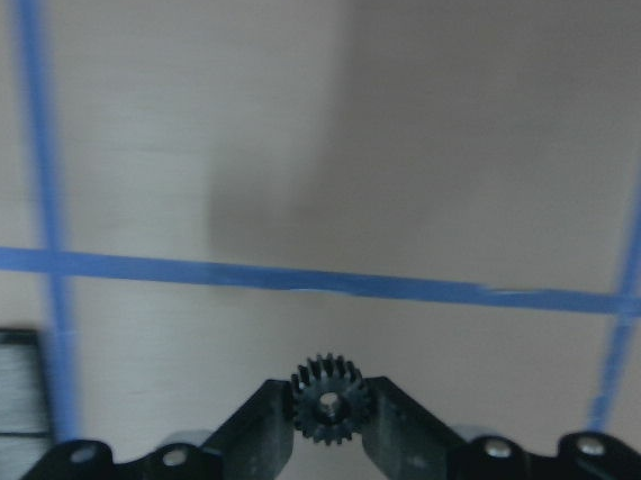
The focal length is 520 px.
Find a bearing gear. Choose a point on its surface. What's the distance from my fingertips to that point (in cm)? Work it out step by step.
Where the fingertips would meet: at (324, 399), depth: about 16.0 cm
Bearing gear: at (332, 398), depth: about 13.9 cm
Ahead = object depth - fingertip depth = 13.9 - 16.0 = -2.1 cm
Right of the fingertips: about 0.0 cm
Down from the fingertips: about -0.8 cm
Distance = sqrt(ahead^2 + right^2 + down^2) = sqrt((-2.1)^2 + 0.0^2 + (-0.8)^2) = 2.2 cm
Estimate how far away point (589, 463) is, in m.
0.095
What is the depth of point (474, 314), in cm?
22.3
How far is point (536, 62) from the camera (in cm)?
19.3
